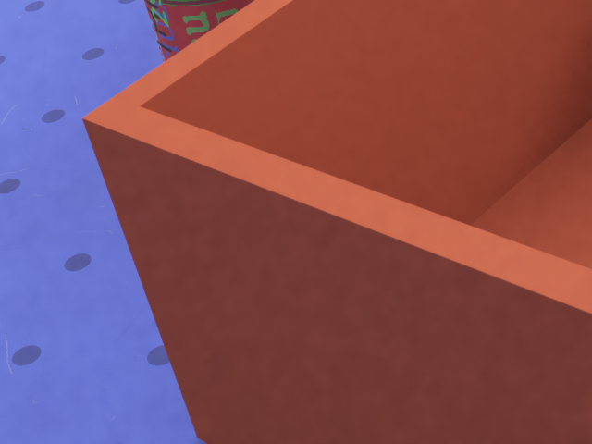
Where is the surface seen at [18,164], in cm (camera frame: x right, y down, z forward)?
(-11.6, -2.4, 63.5)

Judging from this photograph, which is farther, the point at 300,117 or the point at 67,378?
the point at 67,378

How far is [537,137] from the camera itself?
0.54 metres

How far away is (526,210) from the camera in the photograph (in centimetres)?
52.6

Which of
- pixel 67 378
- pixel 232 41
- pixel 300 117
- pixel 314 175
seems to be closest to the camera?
pixel 314 175

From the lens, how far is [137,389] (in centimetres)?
50.0

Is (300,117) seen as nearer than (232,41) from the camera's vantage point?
No

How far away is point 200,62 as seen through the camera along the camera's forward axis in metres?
0.42

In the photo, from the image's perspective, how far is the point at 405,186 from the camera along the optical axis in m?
0.49

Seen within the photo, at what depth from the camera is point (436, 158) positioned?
1.648 feet

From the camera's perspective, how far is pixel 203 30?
1.901ft

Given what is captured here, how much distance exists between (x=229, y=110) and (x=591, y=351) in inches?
6.17

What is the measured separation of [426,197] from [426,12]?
0.06 metres

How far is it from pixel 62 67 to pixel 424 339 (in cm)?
38.6

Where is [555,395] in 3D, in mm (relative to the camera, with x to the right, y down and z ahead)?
(55, 37, 323)

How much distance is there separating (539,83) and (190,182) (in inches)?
7.46

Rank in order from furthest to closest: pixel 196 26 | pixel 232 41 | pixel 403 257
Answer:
pixel 196 26 > pixel 232 41 > pixel 403 257

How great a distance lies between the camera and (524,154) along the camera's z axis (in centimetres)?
53.8

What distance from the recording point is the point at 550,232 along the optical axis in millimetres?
513

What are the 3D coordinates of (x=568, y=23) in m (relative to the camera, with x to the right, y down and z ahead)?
(0.096, -0.070, 0.534)

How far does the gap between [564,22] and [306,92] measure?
0.418 feet

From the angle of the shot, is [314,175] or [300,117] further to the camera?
[300,117]

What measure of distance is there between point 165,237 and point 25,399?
0.410ft
